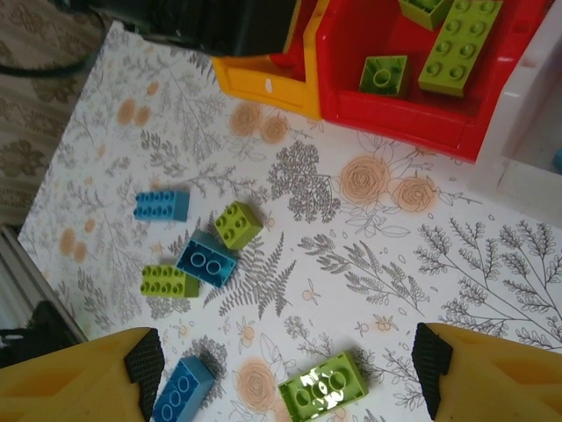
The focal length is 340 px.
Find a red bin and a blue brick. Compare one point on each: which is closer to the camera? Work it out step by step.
Red bin: at (395, 114), depth ≈ 22.9 cm
Blue brick: at (182, 389), depth ≈ 30.2 cm
Comparison: 22.9 < 30.2
Answer: red bin
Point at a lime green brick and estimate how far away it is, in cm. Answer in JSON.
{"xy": [323, 387], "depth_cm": 25.2}
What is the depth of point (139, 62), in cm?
47.9
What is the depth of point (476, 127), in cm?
19.6
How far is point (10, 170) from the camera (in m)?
0.576
